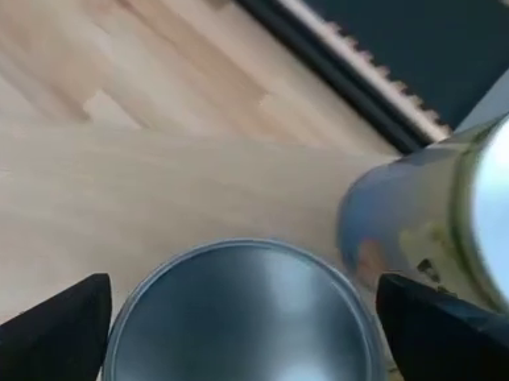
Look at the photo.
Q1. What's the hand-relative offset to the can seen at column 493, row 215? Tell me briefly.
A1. Travel 6.1 cm right, 1.8 cm up and 0.6 cm forward.

